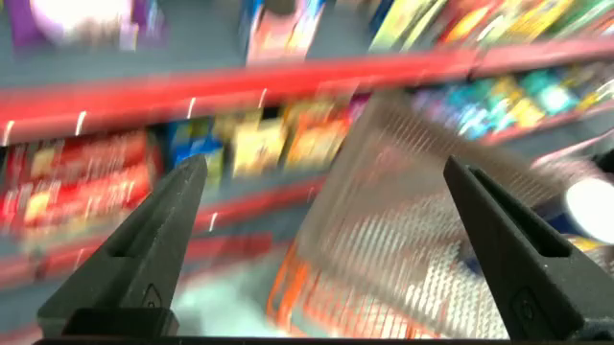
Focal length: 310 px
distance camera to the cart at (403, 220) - 53.8 cm
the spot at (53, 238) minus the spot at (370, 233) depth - 7.8 cm
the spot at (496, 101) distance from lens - 118.1 cm
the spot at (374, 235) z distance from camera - 51.1 cm
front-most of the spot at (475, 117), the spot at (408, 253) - the spot at (408, 253)
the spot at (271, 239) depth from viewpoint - 114.5 cm
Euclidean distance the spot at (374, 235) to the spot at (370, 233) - 0.7 cm
